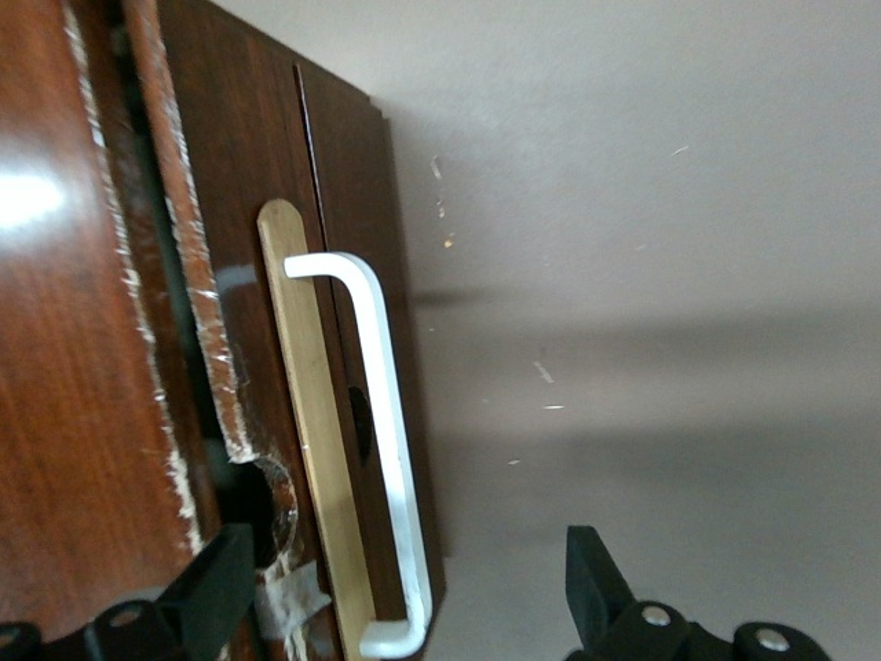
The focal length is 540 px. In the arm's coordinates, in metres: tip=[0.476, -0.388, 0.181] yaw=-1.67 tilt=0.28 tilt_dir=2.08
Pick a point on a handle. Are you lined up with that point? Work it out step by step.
Handle: pixel (393, 456)
Spot straight below the gripper: (497, 360)
Gap right in the picture ≈ -0.018 m
Gap up in the picture ≈ 0.008 m (measured parallel to the ground, though from here the point appears below the landing spot)
Picture right, in the arm's axes = (cos(yaw), sin(yaw)) = (cos(-1.67), sin(-1.67)) = (-0.099, -0.995)
Picture up, in the arm's axes = (-sin(yaw), cos(yaw)) = (0.995, -0.099)
Move = gap right × picture right + gap up × picture up = -0.018 × (-0.099, -0.995) + 0.008 × (0.995, -0.099) = (0.010, 0.017) m
Goal = tip + move = (0.476, -0.388) + (0.010, 0.017) = (0.486, -0.371) m
Length of the move = √(0.010² + 0.017²) = 0.01972 m
Lined up (within 0.02 m)? 0.01972 < 0.02, so yes
